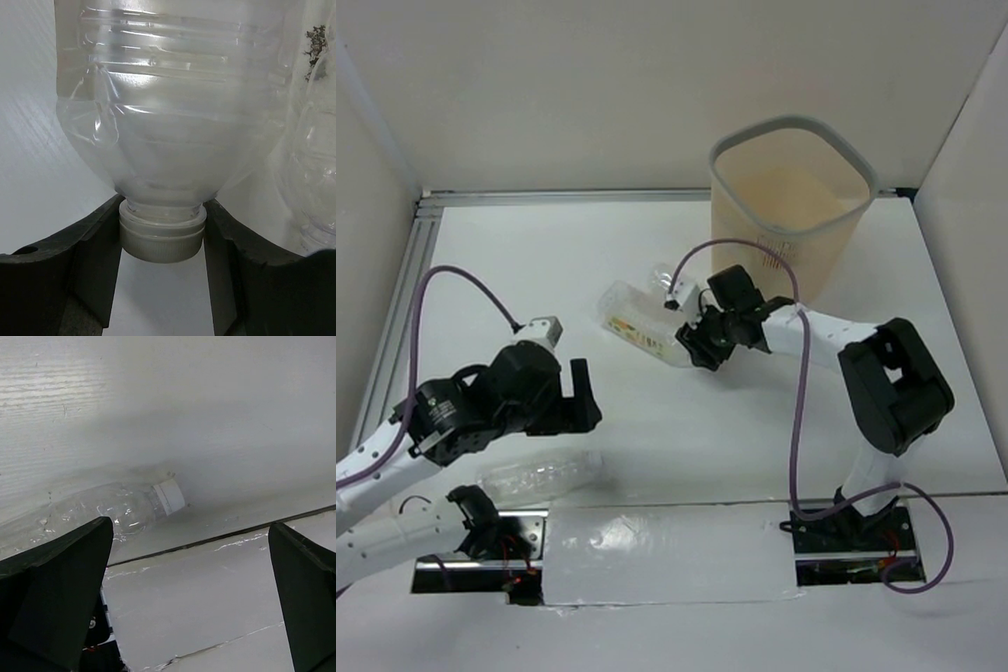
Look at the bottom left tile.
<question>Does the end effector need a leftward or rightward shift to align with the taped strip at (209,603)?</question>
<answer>right</answer>
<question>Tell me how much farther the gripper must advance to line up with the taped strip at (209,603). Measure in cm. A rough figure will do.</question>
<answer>5 cm</answer>
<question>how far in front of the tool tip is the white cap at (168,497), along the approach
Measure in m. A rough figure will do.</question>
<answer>0.09 m</answer>
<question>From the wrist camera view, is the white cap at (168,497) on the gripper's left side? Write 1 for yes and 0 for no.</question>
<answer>1</answer>
